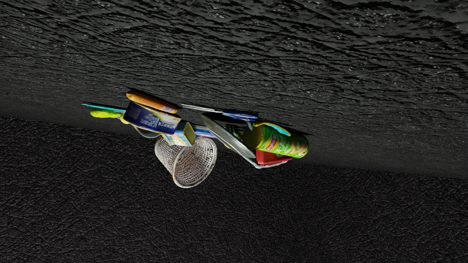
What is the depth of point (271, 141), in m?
0.882
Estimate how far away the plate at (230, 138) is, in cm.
86.5
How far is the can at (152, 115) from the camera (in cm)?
76.8
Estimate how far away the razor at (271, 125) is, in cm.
81.3
